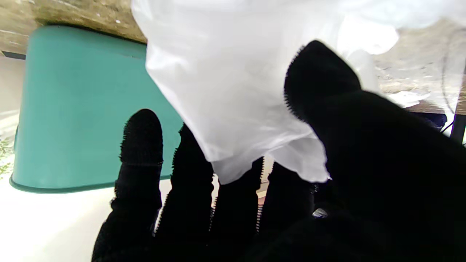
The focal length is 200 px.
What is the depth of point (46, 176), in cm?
16.9
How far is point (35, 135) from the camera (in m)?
0.169
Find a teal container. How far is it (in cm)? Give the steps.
Position in the image: (83, 109)
Endpoints: (91, 189), (111, 36)
Apparent size = √((111 - 91)² + (189 - 36)²) = 154 px
Real size ≈ 14.4 cm
Distance = focal length × real size / apparent size = 200 × 14.4 / 154 = 18.7 cm
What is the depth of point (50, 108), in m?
0.170
